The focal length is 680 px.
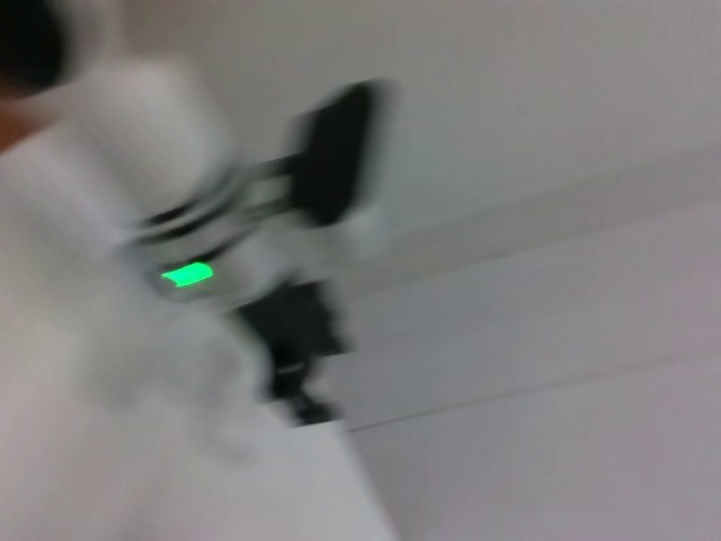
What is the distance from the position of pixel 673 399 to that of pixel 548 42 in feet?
1.284

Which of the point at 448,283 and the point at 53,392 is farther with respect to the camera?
the point at 448,283

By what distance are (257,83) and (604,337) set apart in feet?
1.547

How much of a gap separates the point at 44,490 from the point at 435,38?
1.759ft

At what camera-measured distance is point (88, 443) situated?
340 millimetres

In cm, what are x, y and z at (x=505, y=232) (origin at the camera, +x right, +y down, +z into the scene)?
(17.3, -5.0, 85.9)

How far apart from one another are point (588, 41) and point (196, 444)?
539 millimetres

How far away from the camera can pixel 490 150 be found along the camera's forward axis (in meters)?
0.787

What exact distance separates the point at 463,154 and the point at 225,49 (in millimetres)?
288

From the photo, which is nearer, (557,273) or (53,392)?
(53,392)

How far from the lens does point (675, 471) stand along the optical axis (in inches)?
27.06

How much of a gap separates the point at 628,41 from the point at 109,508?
627mm

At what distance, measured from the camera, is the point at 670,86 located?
0.734 meters

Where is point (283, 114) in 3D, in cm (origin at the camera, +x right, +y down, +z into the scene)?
(-9.1, -16.9, 73.1)

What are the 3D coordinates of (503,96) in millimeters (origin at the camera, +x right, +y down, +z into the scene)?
(144, -188, 732)

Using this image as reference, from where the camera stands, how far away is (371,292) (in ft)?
2.885

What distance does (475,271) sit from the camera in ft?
2.830

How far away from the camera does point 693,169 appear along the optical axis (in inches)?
32.25

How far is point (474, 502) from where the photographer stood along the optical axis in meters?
0.717

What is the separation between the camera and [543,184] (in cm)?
83.2

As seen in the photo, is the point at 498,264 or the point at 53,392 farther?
the point at 498,264
